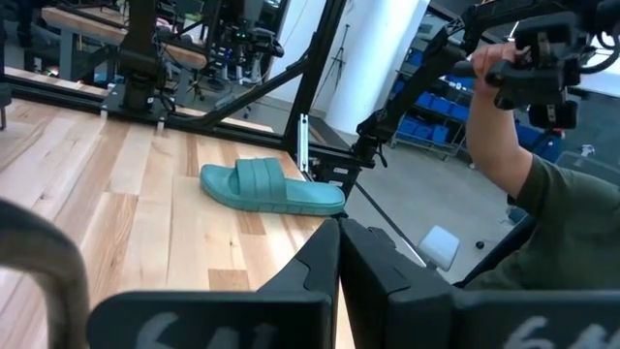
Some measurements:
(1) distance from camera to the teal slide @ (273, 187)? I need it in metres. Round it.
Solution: About 0.52 metres
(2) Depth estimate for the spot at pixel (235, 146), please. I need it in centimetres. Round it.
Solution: About 75 centimetres
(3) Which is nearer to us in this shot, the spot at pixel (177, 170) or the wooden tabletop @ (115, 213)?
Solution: The wooden tabletop @ (115, 213)
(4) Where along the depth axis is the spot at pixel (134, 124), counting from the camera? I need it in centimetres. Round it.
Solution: About 67 centimetres
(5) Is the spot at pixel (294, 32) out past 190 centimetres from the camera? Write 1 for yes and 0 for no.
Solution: 1
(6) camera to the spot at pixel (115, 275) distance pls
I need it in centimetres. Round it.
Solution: About 32 centimetres
